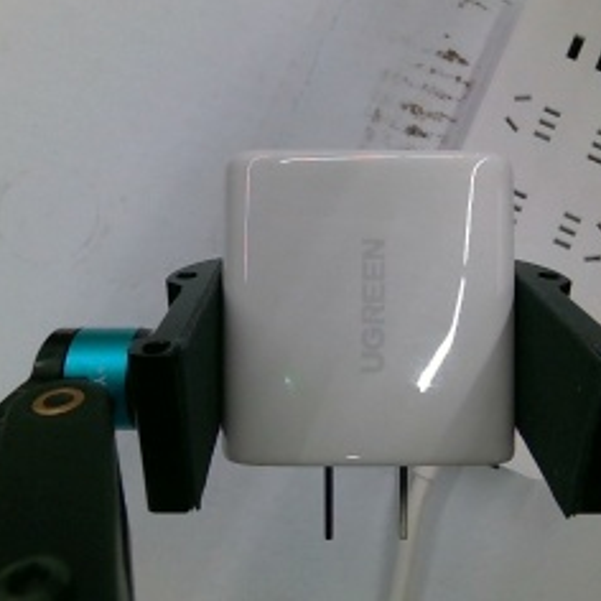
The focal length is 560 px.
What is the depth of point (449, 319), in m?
0.08
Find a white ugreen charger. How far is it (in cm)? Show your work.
Location: (367, 263)
Edges: (369, 154), (369, 464)
Size in pixels = 464 − 154 = 310 px
Real size ≈ 4.5 cm
Distance from the camera = focal length × real size ÷ size in pixels = 560 × 4.5 ÷ 310 = 8.1 cm
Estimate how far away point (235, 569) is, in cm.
23.9
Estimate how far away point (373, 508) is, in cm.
24.4
